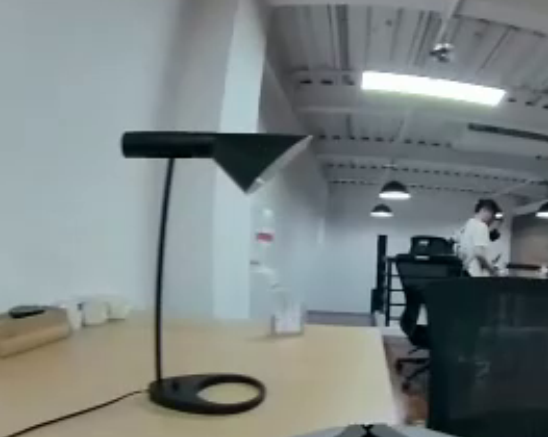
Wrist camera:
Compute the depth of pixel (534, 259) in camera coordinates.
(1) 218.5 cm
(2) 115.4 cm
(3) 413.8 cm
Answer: 3
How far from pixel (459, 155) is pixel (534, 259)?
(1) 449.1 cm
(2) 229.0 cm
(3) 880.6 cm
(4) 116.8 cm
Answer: 2
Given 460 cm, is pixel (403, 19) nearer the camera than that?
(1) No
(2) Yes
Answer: 2
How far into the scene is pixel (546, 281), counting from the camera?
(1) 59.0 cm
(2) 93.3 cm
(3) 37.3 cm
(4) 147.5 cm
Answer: 1
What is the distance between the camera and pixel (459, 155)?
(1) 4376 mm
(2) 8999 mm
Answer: 1
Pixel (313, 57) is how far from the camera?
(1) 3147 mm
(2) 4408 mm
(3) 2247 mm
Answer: 1
